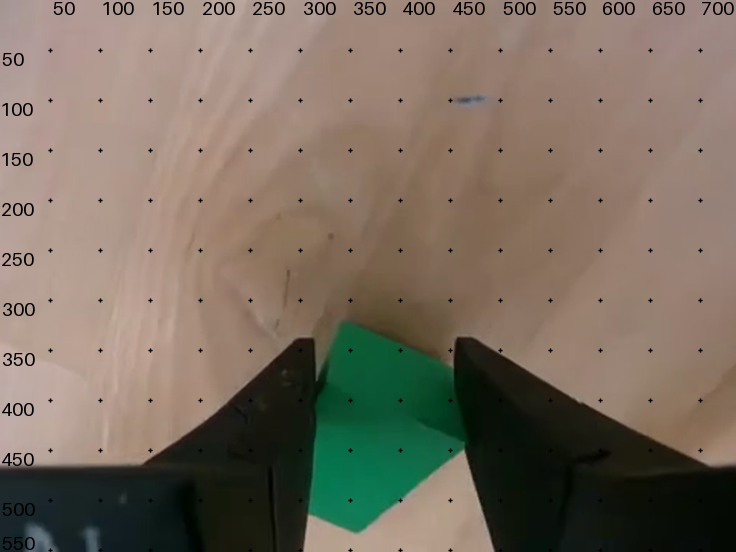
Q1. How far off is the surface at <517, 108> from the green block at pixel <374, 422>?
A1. 6.4 cm

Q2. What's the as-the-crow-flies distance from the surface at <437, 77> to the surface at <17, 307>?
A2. 10.3 cm

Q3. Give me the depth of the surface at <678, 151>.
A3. 9.7 cm

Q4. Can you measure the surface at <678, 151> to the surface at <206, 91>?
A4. 8.9 cm

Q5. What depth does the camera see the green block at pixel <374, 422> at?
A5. 9.4 cm

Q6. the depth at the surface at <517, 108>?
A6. 9.3 cm

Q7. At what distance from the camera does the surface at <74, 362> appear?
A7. 11.2 cm

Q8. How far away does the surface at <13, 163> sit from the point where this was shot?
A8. 9.4 cm

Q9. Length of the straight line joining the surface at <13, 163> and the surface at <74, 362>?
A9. 4.7 cm

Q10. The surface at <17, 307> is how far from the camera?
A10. 10.7 cm

